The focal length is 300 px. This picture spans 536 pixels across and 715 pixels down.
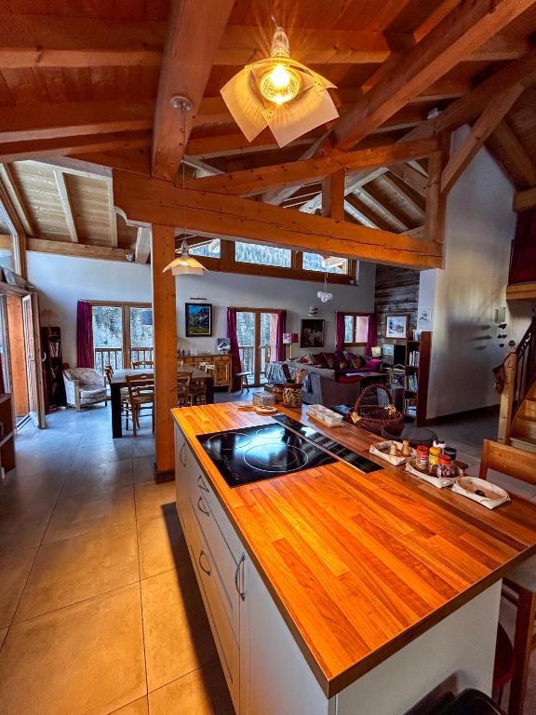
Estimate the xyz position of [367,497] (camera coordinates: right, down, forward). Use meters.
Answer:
(0.37, 0.52, 1.13)

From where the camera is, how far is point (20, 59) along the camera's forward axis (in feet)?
4.95

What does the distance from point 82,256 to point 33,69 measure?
16.3ft

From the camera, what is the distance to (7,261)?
539 centimetres

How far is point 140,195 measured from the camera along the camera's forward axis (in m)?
2.73

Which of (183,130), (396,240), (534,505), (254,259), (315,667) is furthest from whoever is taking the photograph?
(254,259)

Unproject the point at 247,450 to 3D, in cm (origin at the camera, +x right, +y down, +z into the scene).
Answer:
(-11, 48, 158)

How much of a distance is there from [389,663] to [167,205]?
324 cm

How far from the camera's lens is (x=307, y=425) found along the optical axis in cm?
192

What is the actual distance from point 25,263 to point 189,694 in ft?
22.6

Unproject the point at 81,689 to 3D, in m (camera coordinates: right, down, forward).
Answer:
(-0.81, 1.44, 1.32)

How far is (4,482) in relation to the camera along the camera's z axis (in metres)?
2.93

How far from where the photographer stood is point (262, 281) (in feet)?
26.9

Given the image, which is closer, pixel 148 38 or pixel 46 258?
pixel 148 38

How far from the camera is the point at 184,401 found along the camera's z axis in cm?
418

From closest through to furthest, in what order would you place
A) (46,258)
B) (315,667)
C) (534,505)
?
(315,667) < (534,505) < (46,258)

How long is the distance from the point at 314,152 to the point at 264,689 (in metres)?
4.42

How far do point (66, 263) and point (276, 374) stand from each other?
16.0ft

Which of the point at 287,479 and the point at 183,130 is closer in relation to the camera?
the point at 287,479

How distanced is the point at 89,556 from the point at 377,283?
10099 mm

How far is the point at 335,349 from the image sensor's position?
9.54m

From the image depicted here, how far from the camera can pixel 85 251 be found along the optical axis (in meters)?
6.19
